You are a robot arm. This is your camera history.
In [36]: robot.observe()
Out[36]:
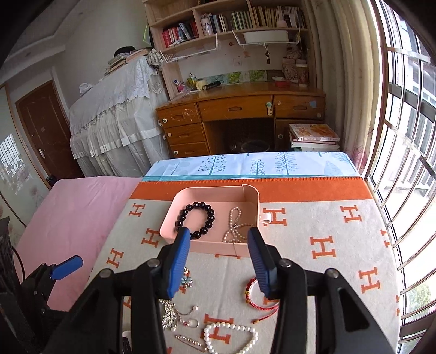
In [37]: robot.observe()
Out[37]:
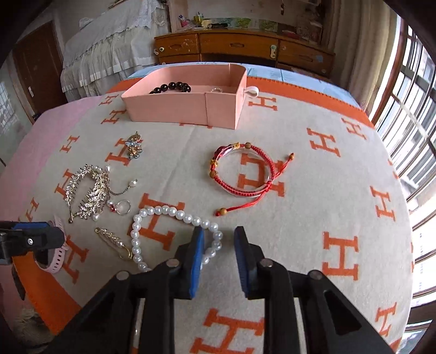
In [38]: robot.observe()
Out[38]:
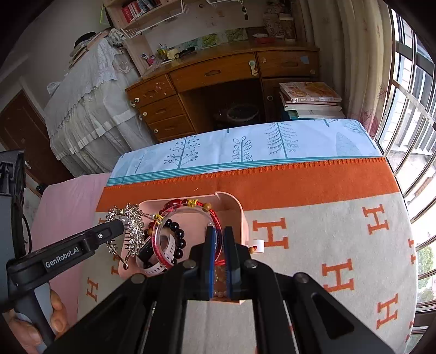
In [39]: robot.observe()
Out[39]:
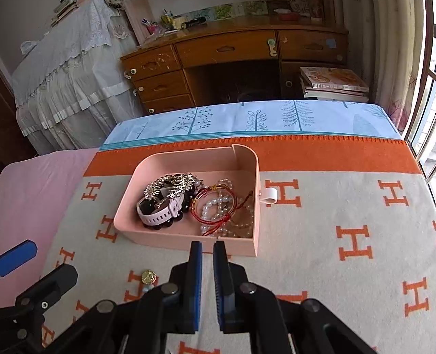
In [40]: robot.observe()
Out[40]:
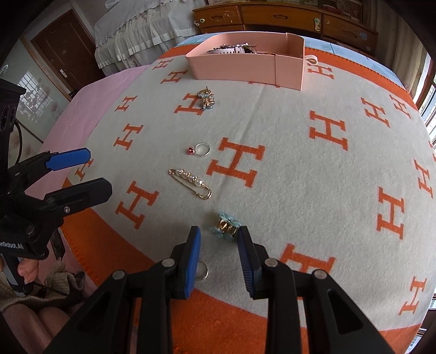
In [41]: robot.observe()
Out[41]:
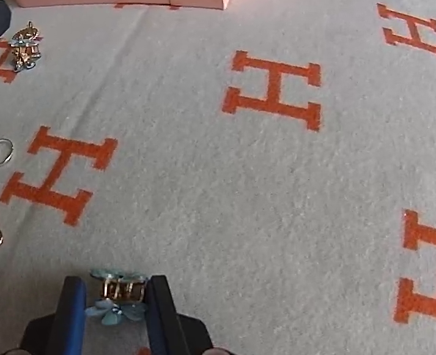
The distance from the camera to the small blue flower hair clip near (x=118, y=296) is 0.12m.
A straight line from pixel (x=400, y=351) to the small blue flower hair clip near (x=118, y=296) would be 0.10m long.
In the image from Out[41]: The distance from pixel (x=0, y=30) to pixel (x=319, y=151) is 0.16m.
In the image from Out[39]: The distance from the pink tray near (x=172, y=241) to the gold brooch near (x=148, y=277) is 0.06m.
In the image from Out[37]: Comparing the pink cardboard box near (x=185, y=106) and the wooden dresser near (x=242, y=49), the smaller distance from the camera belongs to the pink cardboard box.
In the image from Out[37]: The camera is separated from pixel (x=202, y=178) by 0.16m.
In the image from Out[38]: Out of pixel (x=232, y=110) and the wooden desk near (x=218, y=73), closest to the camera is the wooden desk near (x=218, y=73).
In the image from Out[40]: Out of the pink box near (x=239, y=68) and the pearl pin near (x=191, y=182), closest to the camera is the pearl pin.
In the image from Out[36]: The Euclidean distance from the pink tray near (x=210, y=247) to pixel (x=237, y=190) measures 0.13m.
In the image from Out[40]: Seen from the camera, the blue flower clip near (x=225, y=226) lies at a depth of 0.13m.
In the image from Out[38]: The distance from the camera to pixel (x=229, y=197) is 0.20m.
